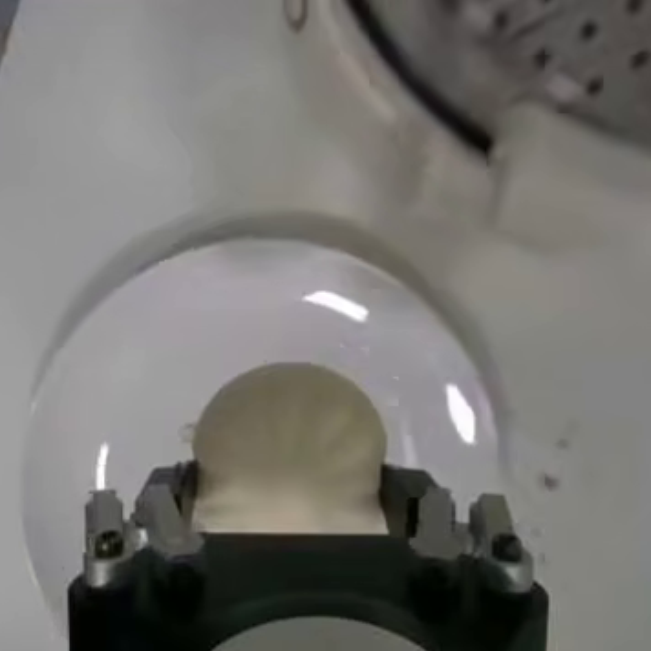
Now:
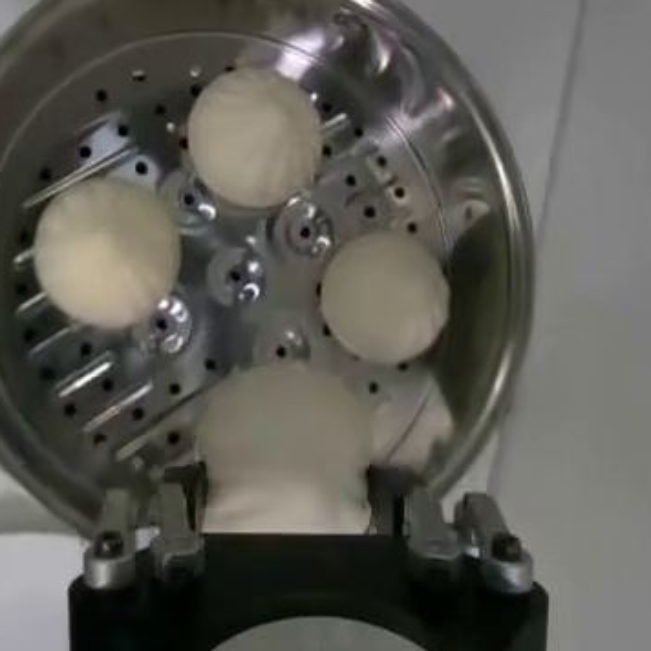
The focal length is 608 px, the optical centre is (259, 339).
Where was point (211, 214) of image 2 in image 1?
out of view
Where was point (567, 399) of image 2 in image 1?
out of view
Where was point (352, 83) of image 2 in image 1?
out of view
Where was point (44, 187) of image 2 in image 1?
out of view
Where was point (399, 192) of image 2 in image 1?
out of view
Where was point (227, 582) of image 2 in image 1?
on the gripper
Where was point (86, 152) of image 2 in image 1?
out of view
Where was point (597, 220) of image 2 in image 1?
out of view
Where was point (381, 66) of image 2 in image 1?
out of view
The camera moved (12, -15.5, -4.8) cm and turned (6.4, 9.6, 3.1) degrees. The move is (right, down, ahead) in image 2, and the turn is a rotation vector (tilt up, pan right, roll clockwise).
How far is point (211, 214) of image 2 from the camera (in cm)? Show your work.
Same point in image 1: out of view, so can't triangulate
Depth by eye ≈ 35.4 cm
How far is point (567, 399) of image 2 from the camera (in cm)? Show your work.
Same point in image 1: out of view, so can't triangulate
Depth by eye ≈ 57.6 cm
